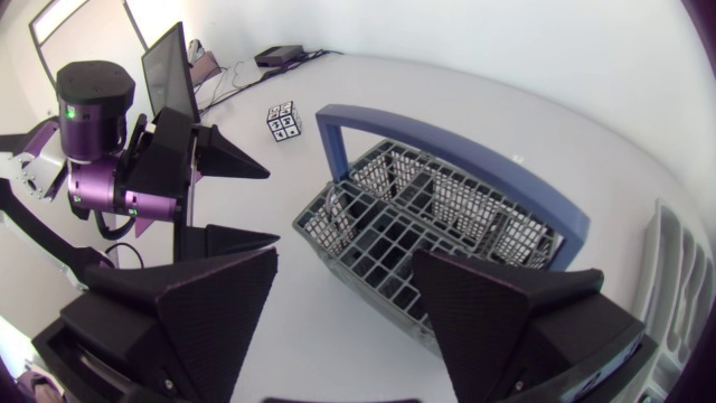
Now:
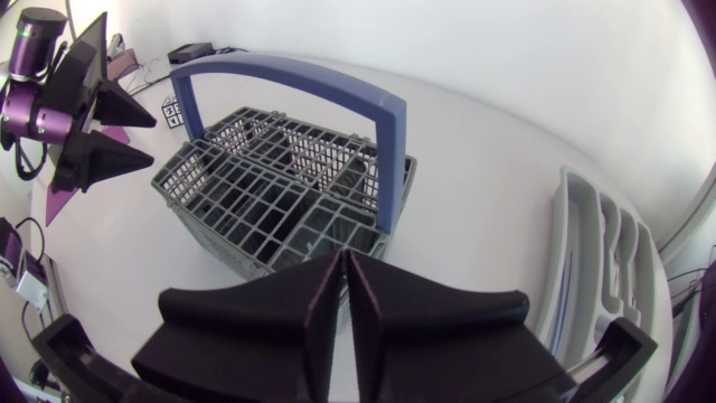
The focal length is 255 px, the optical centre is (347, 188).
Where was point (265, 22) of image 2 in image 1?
[359, 24]
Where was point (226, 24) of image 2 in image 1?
[314, 25]
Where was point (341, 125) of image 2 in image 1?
hidden
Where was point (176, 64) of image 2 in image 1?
[265, 67]
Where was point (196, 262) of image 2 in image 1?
[330, 293]
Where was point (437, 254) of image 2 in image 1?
hidden
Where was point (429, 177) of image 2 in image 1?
hidden
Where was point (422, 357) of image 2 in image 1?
on the gripper
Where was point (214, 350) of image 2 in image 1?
on the gripper
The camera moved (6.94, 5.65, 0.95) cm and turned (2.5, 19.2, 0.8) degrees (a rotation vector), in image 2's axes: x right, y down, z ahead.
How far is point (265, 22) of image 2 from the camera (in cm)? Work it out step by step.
Same point in image 1: (359, 24)
Lens distortion: too large to triangulate
Depth by eye ≈ 70.9 cm
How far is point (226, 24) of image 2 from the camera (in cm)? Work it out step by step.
Same point in image 1: (314, 25)
Lens distortion: too large to triangulate
Depth by eye ≈ 78.1 cm
